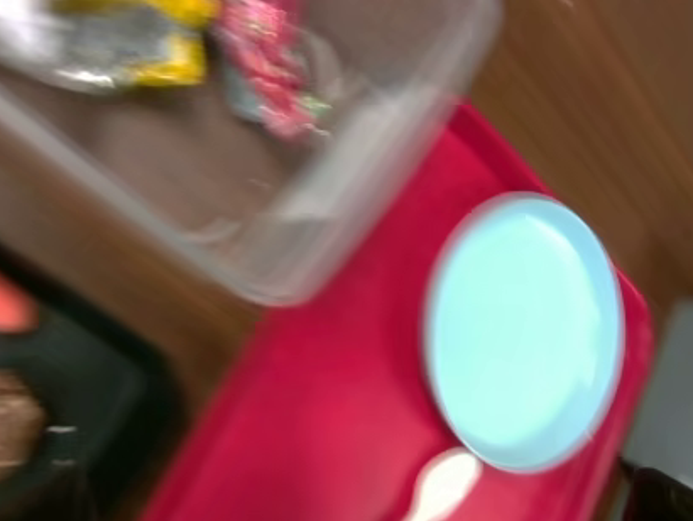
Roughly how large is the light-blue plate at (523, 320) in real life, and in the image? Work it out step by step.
Actual size ≈ 19.0 cm
Edges: (523, 193), (523, 471)
Apparent size = 471 - 193 = 278 px
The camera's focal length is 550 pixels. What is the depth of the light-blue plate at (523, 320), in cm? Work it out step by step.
Distance from the camera = focal length × actual size / apparent size = 550 × 19.0 / 278 = 37.6 cm
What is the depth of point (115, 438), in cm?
25.4
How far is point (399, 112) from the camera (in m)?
0.246
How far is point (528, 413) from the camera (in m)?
0.395
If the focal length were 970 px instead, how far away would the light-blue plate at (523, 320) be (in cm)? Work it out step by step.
Distance from the camera = focal length × actual size / apparent size = 970 × 19.0 / 278 = 66.3 cm
